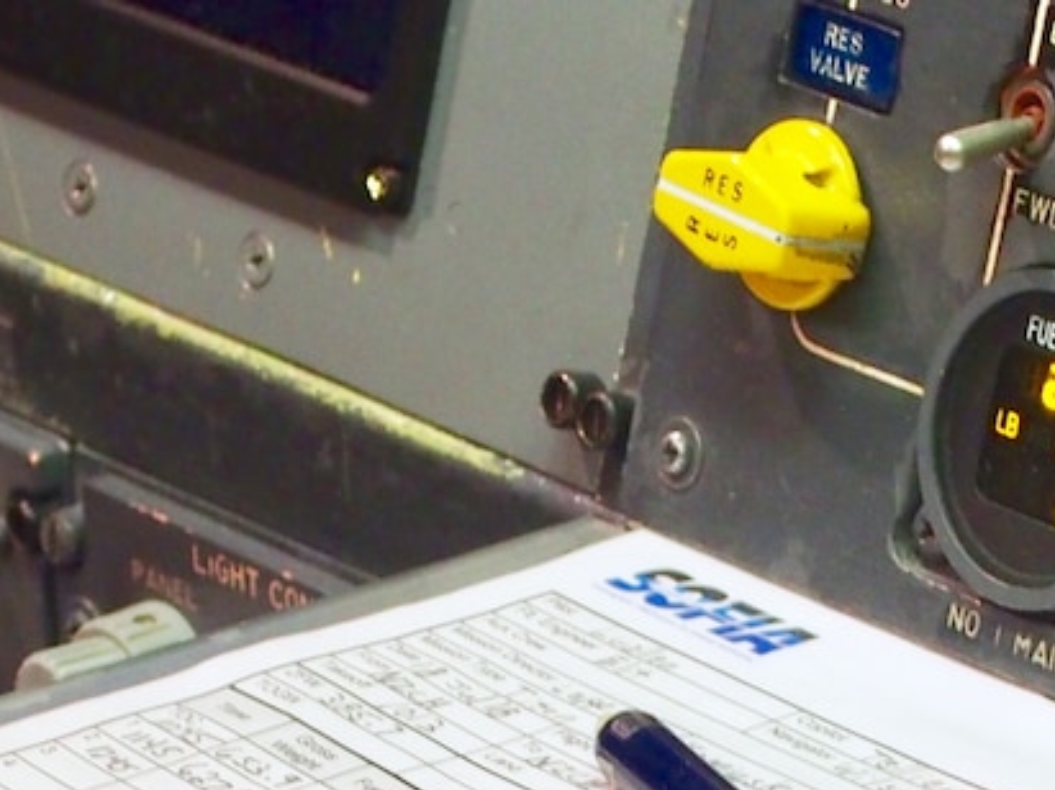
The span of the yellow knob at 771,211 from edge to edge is 5.0 cm.
